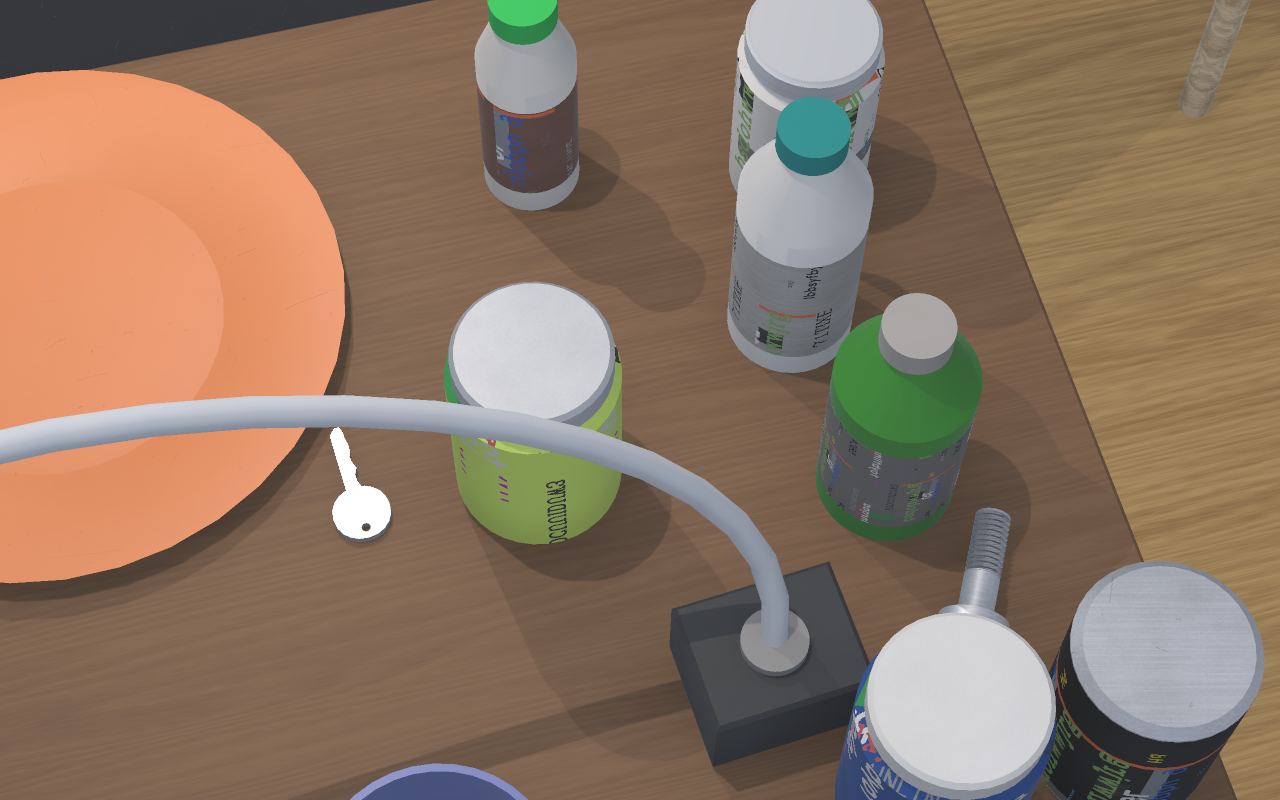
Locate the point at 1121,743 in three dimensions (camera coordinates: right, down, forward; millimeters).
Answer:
(183, 131, 905)

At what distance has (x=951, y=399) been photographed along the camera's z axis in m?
0.956

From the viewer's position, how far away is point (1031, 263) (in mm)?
2073

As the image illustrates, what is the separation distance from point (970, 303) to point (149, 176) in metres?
0.390

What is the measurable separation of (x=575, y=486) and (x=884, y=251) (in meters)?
0.214

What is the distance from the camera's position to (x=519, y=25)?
1009 millimetres

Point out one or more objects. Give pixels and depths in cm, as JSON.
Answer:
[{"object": "jar", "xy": [541, 376], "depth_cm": 95.1}, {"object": "bottle", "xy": [799, 240], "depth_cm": 98.5}]

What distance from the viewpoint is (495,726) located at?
3.287 feet

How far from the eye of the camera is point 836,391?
97.0cm

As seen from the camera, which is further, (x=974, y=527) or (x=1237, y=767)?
(x=1237, y=767)

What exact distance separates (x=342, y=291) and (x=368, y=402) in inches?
10.52

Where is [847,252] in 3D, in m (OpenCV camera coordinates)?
(0.088, -0.062, 1.002)

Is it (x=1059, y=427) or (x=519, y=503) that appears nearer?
(x=519, y=503)

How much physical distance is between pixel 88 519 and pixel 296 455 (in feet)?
0.311

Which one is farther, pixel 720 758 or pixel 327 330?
pixel 327 330

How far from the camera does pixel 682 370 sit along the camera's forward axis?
1083 millimetres

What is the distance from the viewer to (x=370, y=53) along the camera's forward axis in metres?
1.164

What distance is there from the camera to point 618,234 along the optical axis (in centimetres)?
111.7
